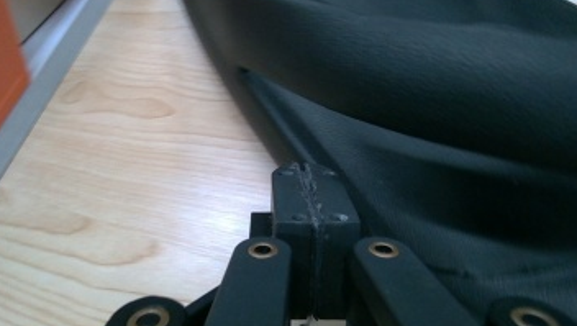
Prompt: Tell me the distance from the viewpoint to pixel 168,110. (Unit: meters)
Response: 0.162

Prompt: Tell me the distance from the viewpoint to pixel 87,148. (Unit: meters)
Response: 0.159

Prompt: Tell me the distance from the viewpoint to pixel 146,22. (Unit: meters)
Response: 0.193

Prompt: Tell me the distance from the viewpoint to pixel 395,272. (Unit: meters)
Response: 0.066

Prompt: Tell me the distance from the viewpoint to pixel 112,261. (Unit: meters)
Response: 0.131

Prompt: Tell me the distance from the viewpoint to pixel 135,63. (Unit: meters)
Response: 0.180

